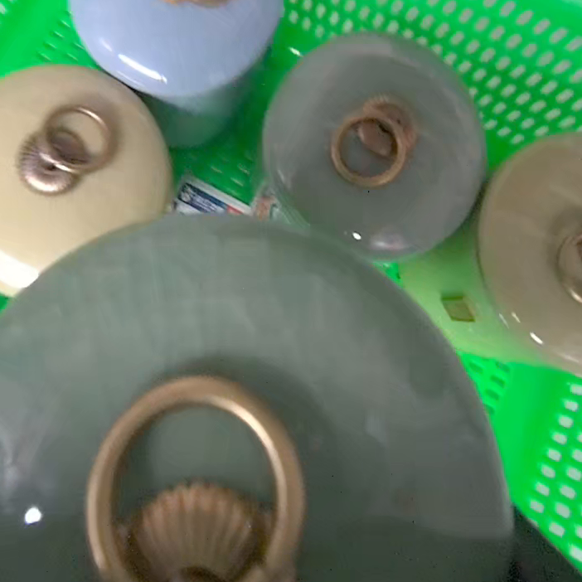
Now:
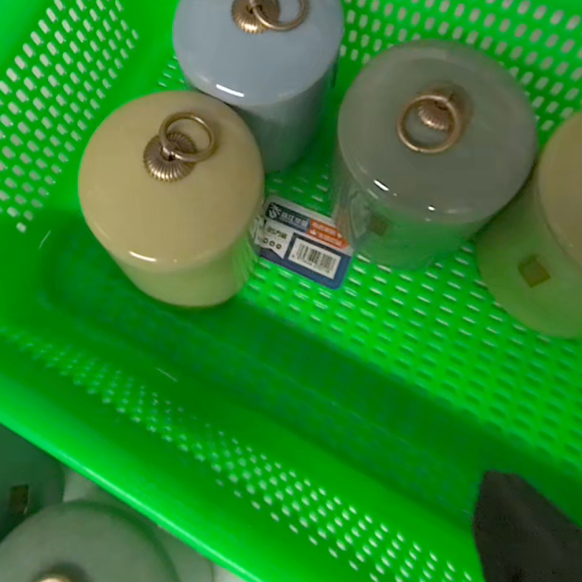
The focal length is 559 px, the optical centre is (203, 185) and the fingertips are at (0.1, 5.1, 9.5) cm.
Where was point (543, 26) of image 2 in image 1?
[507, 24]
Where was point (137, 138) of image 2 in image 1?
[11, 131]
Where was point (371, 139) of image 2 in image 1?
[300, 156]
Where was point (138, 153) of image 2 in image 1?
[12, 154]
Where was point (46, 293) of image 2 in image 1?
out of view
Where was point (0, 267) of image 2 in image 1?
out of view
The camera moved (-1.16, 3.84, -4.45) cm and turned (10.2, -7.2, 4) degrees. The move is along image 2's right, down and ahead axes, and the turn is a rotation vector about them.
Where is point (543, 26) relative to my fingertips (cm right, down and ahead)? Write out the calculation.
Match in image 1: (507, 24)
Lens distortion: small
Without the rotation = (507, 24) rotated by (-10.2, 7.2, -4) degrees = (581, 95)
Shift in y = 95 - 26 = 69 px
Pixels from centre = 95 - 185 = -90 px
Depth = (focal length * move down - pixels from centre * move ahead) / shift = (559 * 3.84 - (-90) * (-4.45)) / 69 = (2146.56 - 400.5) / 69 = 1746.06 / 69 = 25.3 cm
Right of the camera: about 15.3 cm
Down from the camera: about -6.7 cm
From the fingertips = (right, down, depth) - fingertips = (15.3, -6.7, 25.3) - (0.1, 5.1, 9.5) = (15.2, -11.8, 15.8) cm
Would closing now pinch that exact spot? no
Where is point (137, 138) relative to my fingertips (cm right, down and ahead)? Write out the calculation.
Match in image 1: (11, 131)
Lens distortion: small
Without the rotation = (11, 131) rotated by (-10.2, 7.2, -4) degrees = (87, 242)
Shift in y = 242 - 138 = 104 px
Pixels from centre = 242 - 185 = 57 px
Depth = (focal length * move down - pixels from centre * move ahead) / shift = (559 * 3.84 - 57 * (-4.45)) / 104 = (2146.56 - (-253.65)) / 104 = 2400.21 / 104 = 23.1 cm
Right of the camera: about -2.8 cm
Down from the camera: about -1.8 cm
From the fingertips = (right, down, depth) - fingertips = (-2.8, -1.8, 23.1) - (0.1, 5.1, 9.5) = (-2.9, -6.9, 13.6) cm
Would closing now pinch that exact spot? no
